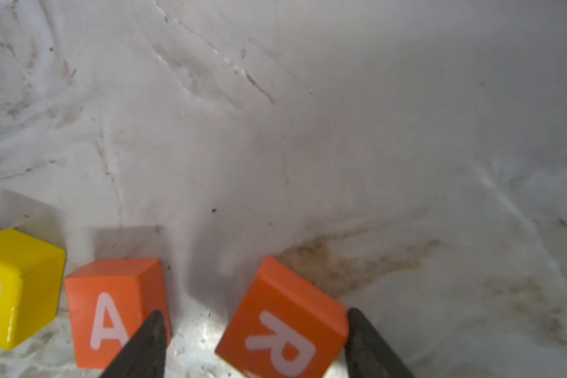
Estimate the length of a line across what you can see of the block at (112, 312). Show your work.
Physical size ≈ 3.2 cm
Edges: (70, 319), (167, 305)
Size in the image = √((167 − 70)² + (319 − 305)²) = 98 px
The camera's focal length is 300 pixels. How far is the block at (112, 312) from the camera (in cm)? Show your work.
Depth = focal length × physical size ÷ size in the image = 300 × 3.2 ÷ 98 = 9.8 cm
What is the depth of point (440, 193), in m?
0.089
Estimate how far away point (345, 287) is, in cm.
9.7
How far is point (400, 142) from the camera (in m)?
0.091
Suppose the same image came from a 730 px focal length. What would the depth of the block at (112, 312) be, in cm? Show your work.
Depth = focal length × physical size ÷ size in the image = 730 × 3.2 ÷ 98 = 23.8 cm
